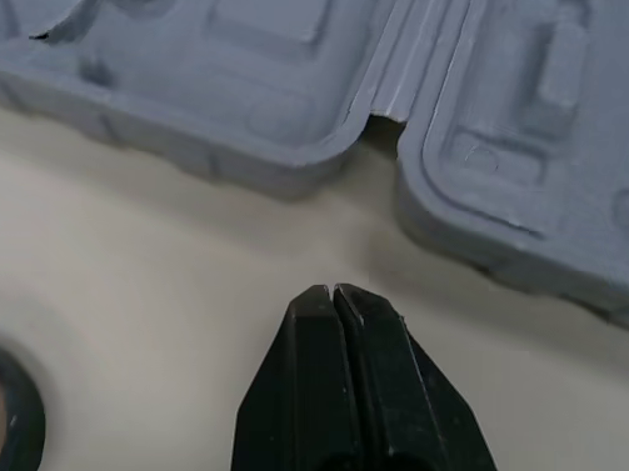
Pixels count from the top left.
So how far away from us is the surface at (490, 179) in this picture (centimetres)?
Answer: 11.3 centimetres
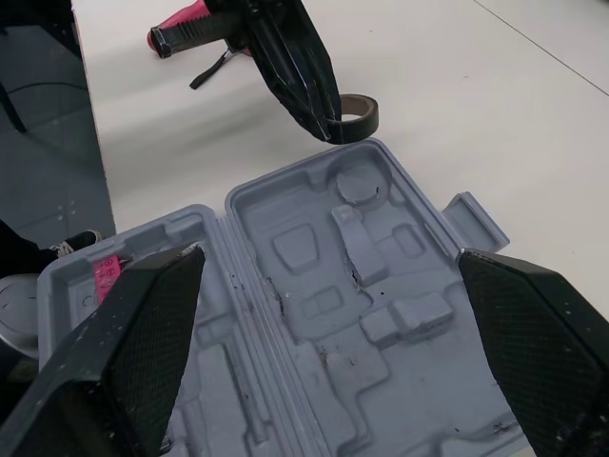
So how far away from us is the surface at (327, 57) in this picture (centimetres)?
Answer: 19.7 centimetres
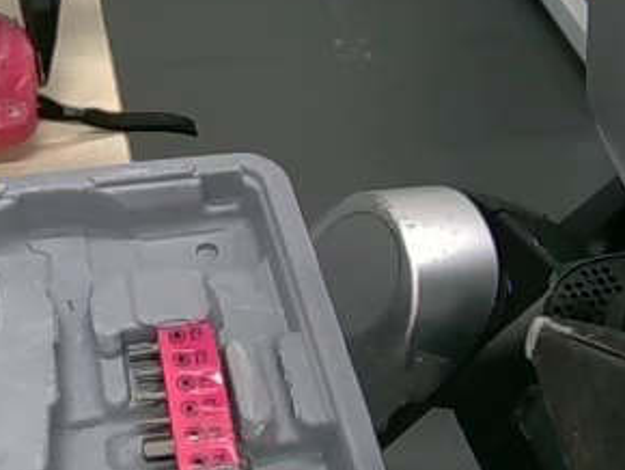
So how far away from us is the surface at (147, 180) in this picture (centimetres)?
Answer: 26.8 centimetres
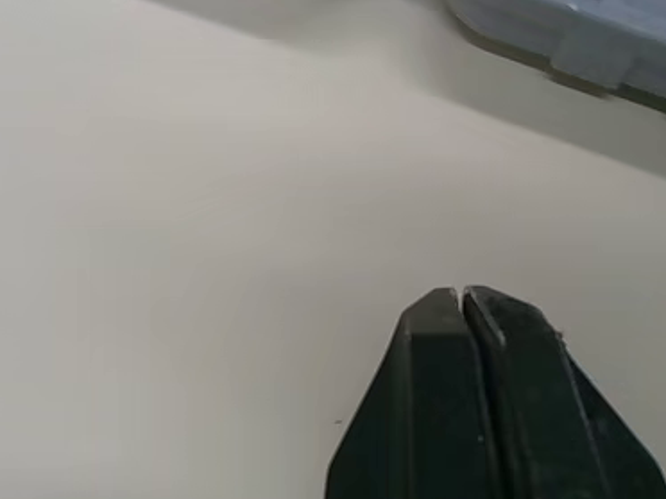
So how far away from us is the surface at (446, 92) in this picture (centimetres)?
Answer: 12.8 centimetres
